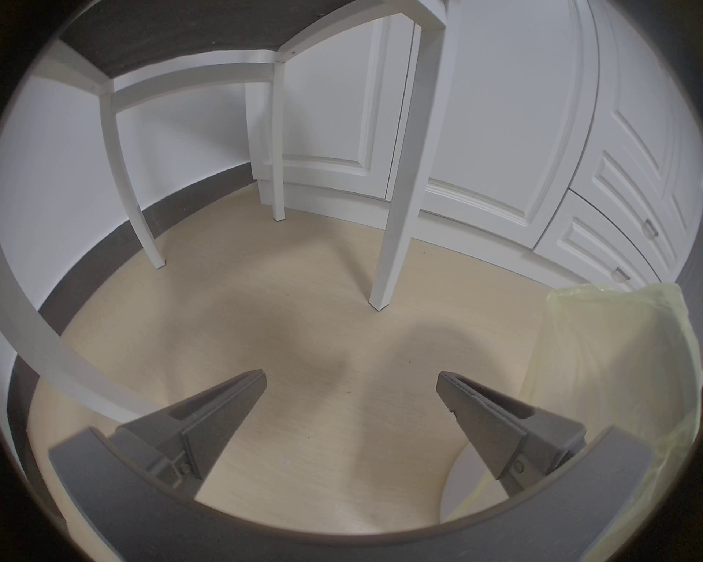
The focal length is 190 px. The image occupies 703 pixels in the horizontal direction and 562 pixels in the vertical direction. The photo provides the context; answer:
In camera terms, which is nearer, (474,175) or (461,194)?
(474,175)

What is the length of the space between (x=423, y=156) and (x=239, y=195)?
27.88 inches

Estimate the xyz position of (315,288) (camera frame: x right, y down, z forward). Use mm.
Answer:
(-61, 12, 326)

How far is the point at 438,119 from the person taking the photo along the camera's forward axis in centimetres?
12.5

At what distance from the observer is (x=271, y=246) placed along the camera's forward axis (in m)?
0.40

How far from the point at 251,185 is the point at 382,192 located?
0.59 meters

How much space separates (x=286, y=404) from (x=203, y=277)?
0.962 feet

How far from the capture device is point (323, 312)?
0.957ft

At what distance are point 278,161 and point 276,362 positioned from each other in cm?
41.9

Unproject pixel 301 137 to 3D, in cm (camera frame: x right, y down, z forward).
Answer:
(-11.7, -34.4, 37.6)

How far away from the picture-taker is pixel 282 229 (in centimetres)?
45.6

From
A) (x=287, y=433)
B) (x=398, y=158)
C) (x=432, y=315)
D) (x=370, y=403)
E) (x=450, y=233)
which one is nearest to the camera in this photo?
(x=287, y=433)

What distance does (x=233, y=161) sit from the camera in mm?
569

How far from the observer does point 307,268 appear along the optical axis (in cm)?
36.0

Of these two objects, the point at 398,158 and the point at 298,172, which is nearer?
the point at 398,158

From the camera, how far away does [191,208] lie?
48.4 centimetres

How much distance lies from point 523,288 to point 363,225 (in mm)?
461

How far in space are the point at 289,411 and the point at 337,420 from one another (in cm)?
5.6

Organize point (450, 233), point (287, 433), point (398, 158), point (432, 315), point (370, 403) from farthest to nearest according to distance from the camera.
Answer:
point (450, 233) > point (398, 158) > point (432, 315) > point (370, 403) > point (287, 433)

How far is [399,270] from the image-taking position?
0.25 meters

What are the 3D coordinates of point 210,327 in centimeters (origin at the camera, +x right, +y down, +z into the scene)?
(-21.7, 7.1, 24.6)

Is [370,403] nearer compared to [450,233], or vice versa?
[370,403]

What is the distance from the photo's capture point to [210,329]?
0.804ft
